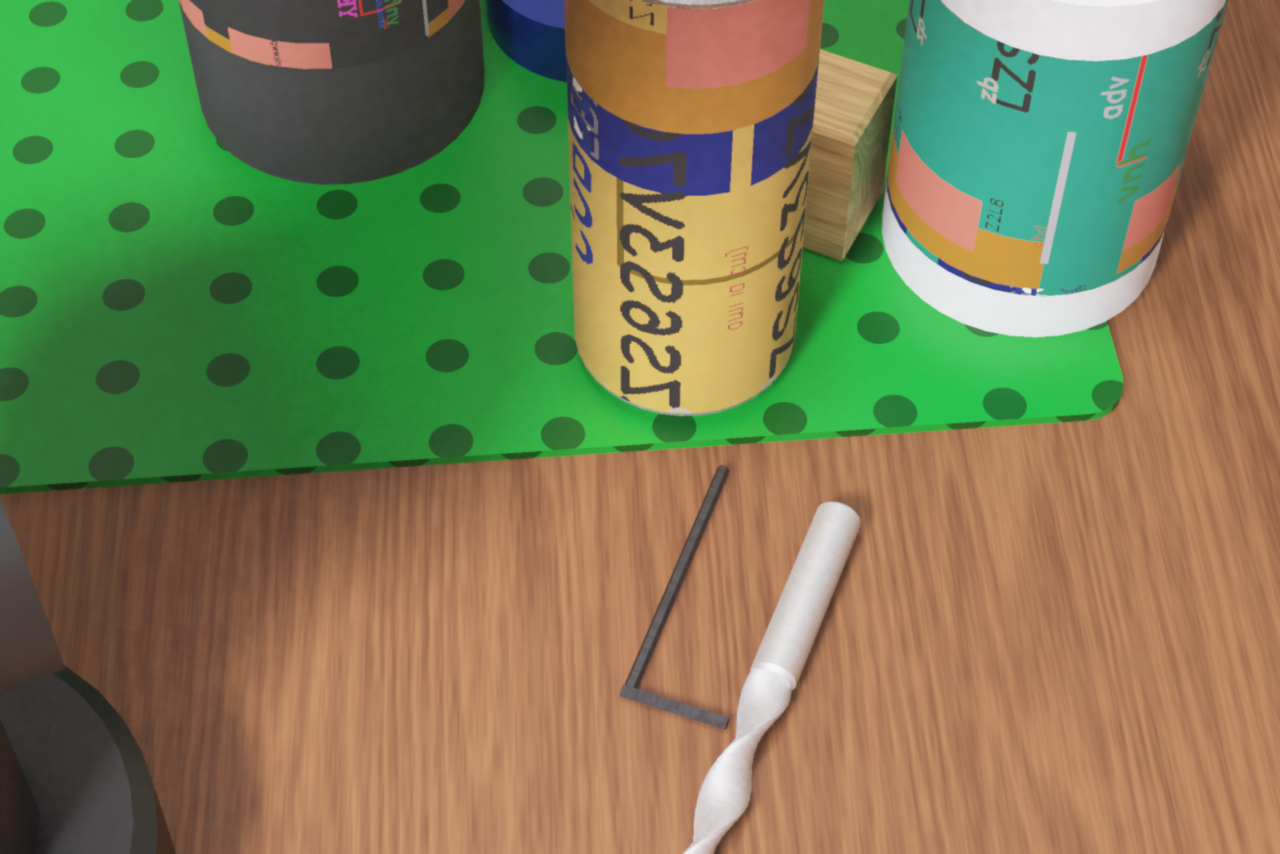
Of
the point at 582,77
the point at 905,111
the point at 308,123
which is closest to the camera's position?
the point at 582,77

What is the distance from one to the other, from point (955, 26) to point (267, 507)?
0.620ft

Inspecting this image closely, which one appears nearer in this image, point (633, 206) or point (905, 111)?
point (633, 206)

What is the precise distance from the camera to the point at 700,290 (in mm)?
489

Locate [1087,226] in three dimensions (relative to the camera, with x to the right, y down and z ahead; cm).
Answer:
(10.3, -4.6, 51.5)

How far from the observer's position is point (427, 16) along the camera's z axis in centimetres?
54.6

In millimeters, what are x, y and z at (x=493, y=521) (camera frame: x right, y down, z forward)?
(-34, 22, 514)

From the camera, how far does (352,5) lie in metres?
0.530

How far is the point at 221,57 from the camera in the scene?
21.74 inches

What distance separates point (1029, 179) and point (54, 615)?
0.238m

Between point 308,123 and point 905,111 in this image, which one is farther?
point 308,123

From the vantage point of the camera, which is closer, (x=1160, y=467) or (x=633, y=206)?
(x=633, y=206)

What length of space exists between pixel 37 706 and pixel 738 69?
0.187 metres

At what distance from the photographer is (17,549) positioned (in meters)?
0.322

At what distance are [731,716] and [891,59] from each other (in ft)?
0.684

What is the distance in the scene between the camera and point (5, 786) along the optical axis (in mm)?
403

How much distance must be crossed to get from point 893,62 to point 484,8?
0.113 meters

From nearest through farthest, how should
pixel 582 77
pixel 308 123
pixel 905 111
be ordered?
1. pixel 582 77
2. pixel 905 111
3. pixel 308 123

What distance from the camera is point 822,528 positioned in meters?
0.500

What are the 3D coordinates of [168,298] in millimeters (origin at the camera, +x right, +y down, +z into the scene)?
(-116, -32, 552)

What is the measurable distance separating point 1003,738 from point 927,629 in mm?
31

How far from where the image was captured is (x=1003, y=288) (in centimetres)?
53.3

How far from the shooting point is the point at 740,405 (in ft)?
1.743
